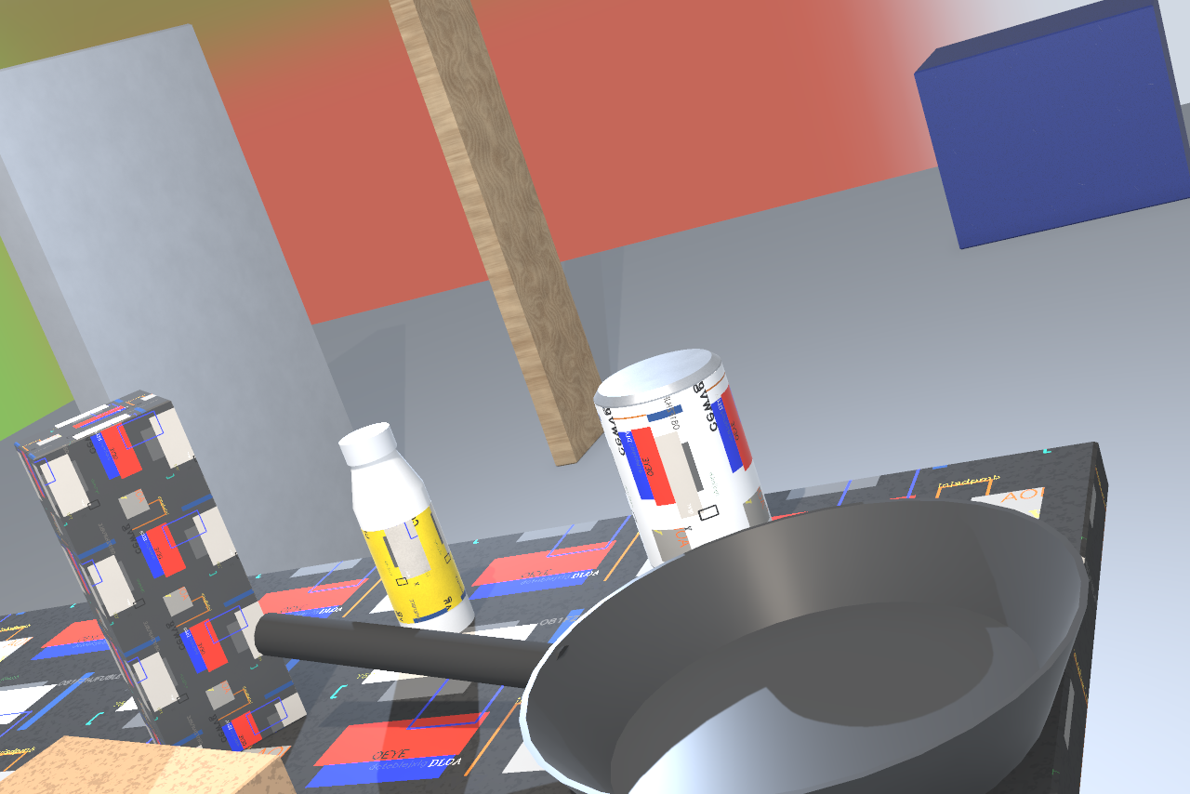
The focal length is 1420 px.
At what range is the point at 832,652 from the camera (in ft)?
2.124

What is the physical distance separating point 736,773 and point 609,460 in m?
2.518

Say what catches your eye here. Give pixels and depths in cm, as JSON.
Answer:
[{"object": "box", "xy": [161, 574], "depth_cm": 73.4}, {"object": "pan", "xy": [782, 657], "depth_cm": 65.8}]

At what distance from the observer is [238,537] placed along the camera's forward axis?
2.504 meters

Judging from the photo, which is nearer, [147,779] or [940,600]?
[147,779]

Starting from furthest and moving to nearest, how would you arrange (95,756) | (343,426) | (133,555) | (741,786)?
(343,426), (133,555), (95,756), (741,786)

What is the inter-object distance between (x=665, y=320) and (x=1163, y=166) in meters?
1.397

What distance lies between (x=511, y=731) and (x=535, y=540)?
0.243 meters

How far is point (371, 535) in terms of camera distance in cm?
80.2

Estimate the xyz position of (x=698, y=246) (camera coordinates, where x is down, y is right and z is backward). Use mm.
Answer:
(-529, 365, -5001)

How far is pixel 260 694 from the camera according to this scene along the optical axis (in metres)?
0.765

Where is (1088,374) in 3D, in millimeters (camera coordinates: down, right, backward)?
(-43, 923, -2658)

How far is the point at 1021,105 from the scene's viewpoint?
360.7cm

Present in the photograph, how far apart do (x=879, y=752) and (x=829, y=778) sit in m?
0.023

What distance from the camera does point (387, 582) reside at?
81.2 cm

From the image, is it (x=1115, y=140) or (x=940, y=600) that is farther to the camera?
(x=1115, y=140)

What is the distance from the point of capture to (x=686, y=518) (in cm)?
77.0

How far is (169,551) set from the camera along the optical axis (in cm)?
73.5
